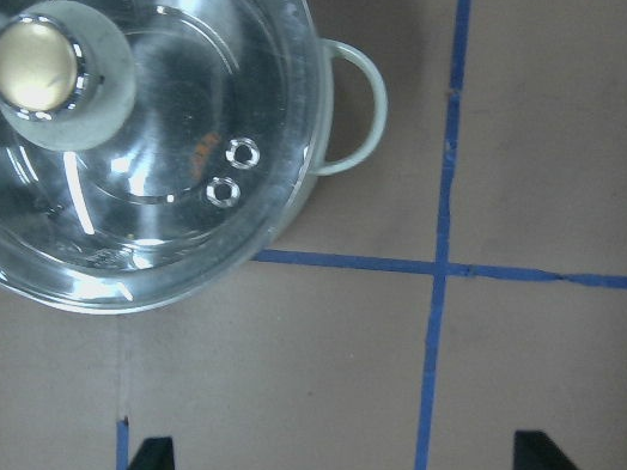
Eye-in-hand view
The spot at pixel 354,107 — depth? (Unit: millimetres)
419

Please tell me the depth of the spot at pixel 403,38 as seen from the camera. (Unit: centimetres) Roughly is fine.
41

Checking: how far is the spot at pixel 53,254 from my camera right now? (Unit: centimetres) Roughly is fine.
32

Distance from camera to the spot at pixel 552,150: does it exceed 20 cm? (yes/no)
Yes

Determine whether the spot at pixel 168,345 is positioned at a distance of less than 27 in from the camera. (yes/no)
Yes

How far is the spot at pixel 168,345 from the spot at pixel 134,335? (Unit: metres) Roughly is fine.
0.03

